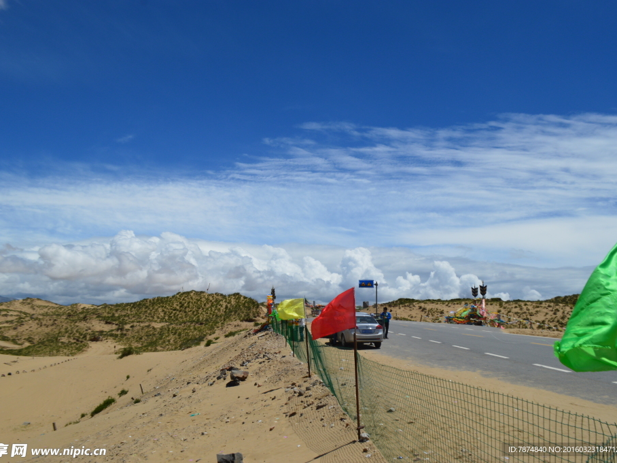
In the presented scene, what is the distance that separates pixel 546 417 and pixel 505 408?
79cm

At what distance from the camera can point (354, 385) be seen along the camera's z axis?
32.5ft

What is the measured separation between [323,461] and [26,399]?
27.3m

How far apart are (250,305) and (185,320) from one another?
32.8ft

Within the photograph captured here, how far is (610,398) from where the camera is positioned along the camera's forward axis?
9139 millimetres

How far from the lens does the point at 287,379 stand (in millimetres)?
12960

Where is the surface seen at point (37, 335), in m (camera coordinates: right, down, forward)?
(-35.66, 13.74, 57.53)

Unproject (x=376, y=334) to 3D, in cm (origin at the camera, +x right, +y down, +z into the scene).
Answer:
(310, 471, 1978)

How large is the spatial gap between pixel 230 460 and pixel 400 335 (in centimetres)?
2166

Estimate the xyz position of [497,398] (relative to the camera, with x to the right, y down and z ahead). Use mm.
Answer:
(3963, 3521, 9135)

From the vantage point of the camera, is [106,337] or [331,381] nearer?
[331,381]

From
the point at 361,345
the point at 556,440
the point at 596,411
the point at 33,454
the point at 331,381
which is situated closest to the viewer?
the point at 556,440

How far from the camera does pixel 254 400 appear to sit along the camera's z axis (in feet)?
39.3

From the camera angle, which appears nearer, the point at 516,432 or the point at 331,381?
the point at 516,432

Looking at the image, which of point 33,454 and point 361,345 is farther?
point 361,345

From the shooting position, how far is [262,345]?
23.3 m

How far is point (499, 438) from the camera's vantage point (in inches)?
260

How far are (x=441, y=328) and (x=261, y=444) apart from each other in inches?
1148

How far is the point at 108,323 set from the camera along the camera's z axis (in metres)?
60.8

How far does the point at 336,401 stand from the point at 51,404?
2379cm

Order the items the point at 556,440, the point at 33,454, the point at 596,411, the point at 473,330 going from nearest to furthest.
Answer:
the point at 556,440, the point at 596,411, the point at 33,454, the point at 473,330

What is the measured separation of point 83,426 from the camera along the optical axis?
17.5 metres

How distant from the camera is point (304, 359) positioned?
15.4 meters
